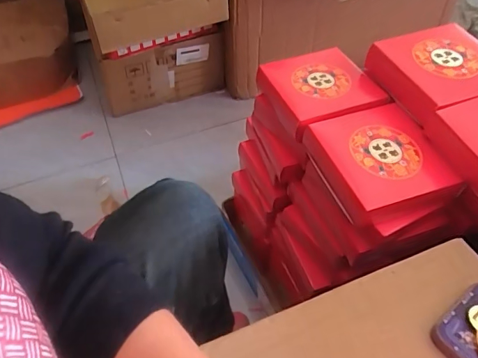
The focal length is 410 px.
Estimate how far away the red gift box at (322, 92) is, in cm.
57.9
